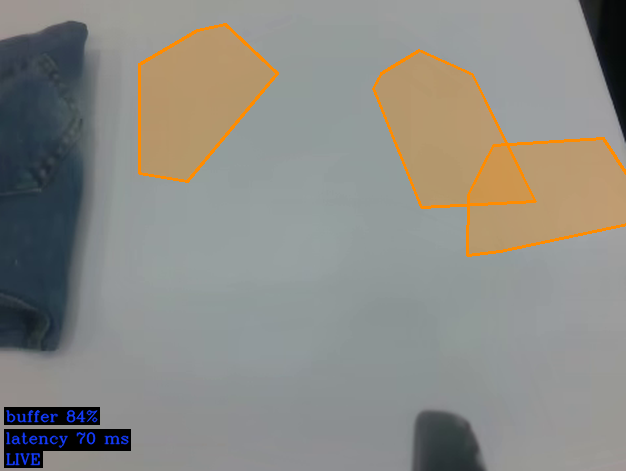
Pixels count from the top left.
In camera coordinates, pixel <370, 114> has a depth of 21.6 inches.
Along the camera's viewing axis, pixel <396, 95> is 21.9 inches out.
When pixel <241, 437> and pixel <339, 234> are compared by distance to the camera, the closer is pixel <241, 437>.
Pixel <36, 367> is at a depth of 18.2 inches.
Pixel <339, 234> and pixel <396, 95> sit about 4.8 inches from each other.
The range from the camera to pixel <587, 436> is 16.3 inches.
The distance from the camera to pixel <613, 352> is 17.2 inches.
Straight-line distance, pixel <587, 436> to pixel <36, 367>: 12.0 inches.
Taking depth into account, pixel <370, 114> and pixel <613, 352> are 8.7 inches apart.
